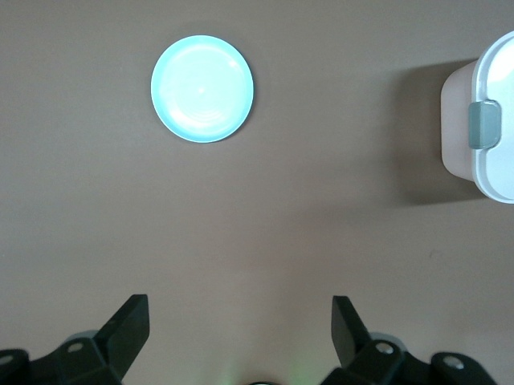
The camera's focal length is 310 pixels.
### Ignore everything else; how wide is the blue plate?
18.5 cm.

